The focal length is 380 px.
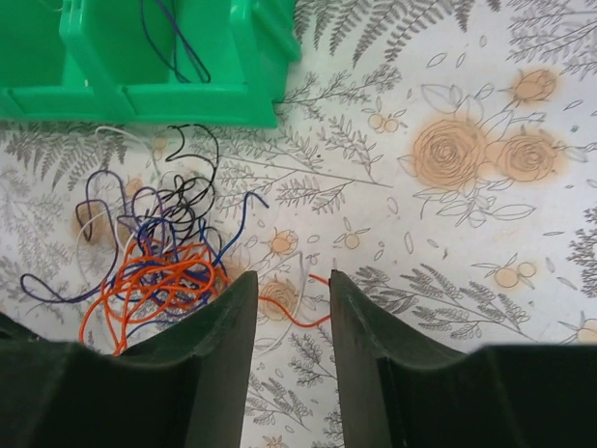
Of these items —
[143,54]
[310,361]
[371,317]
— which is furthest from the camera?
[143,54]

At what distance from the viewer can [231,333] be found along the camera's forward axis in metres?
0.091

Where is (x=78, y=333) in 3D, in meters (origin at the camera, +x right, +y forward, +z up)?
(-0.190, 0.322, -0.095)

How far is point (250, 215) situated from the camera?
0.268 meters

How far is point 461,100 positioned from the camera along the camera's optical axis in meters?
0.222

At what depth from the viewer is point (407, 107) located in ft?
0.765

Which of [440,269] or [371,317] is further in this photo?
[440,269]

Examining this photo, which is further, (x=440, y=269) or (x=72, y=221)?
(x=72, y=221)

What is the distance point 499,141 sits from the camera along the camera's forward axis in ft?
0.701

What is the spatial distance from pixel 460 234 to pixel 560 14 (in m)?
0.130

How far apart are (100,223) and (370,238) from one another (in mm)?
228

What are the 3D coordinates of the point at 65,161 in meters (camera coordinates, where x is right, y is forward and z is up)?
(-0.210, 0.339, 0.056)

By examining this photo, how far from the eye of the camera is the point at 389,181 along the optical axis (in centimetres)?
23.4

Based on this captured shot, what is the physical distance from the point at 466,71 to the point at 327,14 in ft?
0.326

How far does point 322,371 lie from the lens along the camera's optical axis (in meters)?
0.242

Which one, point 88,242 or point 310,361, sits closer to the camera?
point 310,361

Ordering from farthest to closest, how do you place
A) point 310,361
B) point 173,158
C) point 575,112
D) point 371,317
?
1. point 173,158
2. point 310,361
3. point 575,112
4. point 371,317

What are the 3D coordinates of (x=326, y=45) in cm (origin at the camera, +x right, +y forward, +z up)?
(1.9, 25.5, 11.9)

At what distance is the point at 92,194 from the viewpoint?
12.78 inches

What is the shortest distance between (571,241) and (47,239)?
0.399 m

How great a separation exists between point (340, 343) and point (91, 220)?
0.930 feet

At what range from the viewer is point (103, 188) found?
0.320 metres
